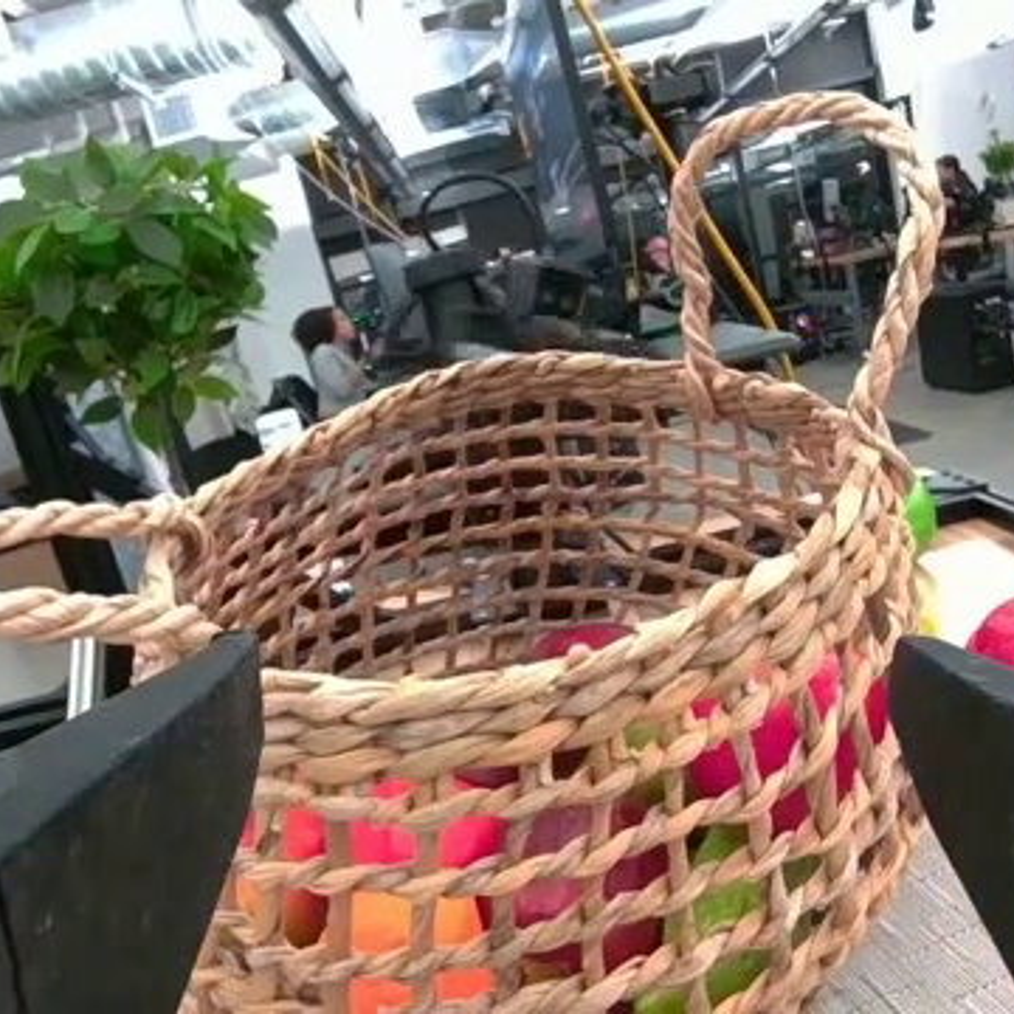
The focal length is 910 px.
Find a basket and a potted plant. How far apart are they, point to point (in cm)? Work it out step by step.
Basket: pixel (542, 494), depth ≈ 47.7 cm
Potted plant: pixel (102, 285), depth ≈ 57.0 cm
Offset in the image plane ≈ 30.5 cm
Depth offset = 57.0 − 47.7 = 9.3 cm
Distance = √(offset in the image plane² + depth offset²) = √(30.5² + 9.3²) = 31.9 cm
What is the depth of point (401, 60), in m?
4.913
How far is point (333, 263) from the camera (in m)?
4.870
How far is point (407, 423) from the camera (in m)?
0.431
